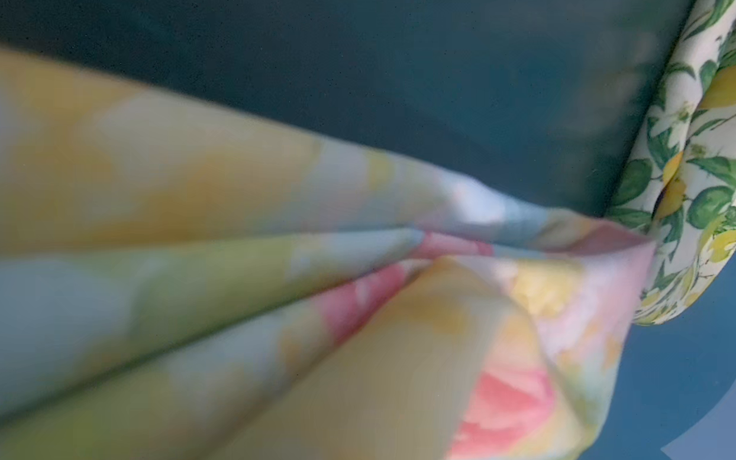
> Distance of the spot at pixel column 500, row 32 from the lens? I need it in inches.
approx. 3.9 inches
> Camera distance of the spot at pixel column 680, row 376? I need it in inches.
approx. 19.9 inches
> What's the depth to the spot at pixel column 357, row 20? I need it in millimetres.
approx. 69 millimetres
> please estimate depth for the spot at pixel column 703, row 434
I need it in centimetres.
approx. 48.9 centimetres
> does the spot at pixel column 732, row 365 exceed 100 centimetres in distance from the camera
no
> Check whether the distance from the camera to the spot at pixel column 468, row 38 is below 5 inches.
yes
